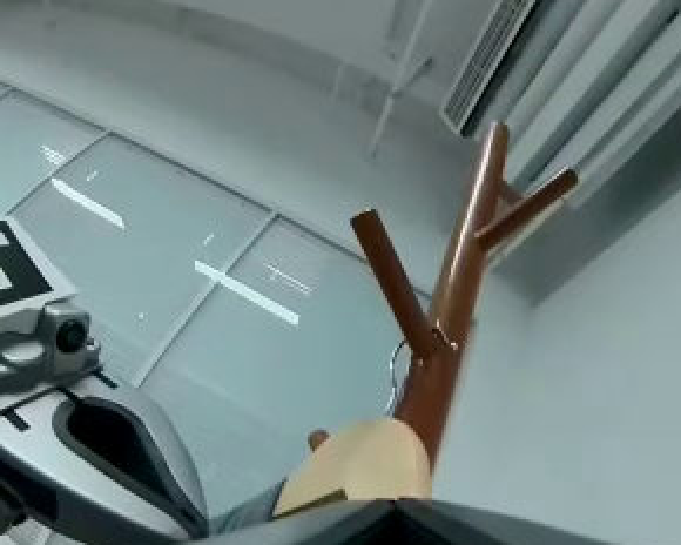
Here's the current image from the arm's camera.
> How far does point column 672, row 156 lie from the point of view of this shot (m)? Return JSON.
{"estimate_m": 0.951}
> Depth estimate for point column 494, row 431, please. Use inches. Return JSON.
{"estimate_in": 46.1}
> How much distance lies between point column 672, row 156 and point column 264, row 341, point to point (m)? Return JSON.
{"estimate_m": 1.613}
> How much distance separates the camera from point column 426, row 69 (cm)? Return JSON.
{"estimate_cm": 158.2}
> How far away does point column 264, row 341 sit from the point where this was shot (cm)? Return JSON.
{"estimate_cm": 116.7}
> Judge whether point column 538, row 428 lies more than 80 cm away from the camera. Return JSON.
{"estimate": true}
